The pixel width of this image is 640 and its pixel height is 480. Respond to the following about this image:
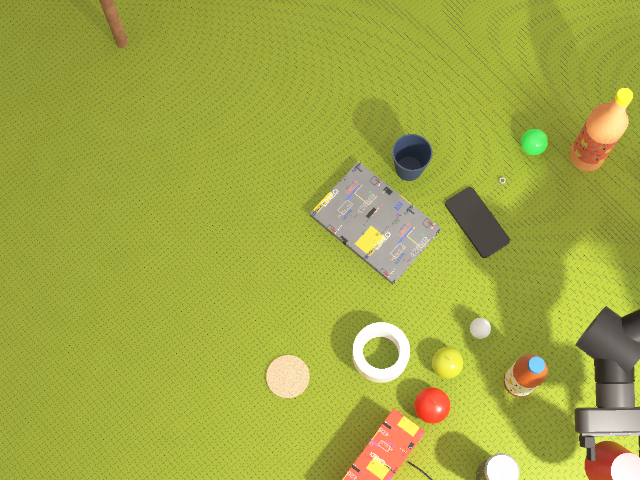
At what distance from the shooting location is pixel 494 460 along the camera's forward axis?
6.439ft

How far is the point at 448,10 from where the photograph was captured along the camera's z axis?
7.820ft

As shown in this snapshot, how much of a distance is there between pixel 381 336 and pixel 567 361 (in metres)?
0.383

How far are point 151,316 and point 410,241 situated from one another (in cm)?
56.1

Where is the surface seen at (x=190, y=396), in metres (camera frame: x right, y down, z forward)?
(-0.262, 0.317, 2.122)

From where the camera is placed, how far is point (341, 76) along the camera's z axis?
2.335 meters

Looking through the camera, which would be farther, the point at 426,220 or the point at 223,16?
the point at 223,16

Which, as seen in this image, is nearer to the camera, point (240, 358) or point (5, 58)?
point (240, 358)

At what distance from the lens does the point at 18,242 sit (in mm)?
2220

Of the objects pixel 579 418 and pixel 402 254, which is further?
pixel 402 254

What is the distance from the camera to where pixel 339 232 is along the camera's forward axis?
2.206 meters

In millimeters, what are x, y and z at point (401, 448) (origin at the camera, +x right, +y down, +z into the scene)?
(157, 402, 2025)

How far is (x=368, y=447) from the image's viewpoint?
2025 mm

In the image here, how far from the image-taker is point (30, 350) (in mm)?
2151

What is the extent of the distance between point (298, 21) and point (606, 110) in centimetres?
73.0

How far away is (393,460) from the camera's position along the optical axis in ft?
6.620

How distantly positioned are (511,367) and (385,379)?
250 mm
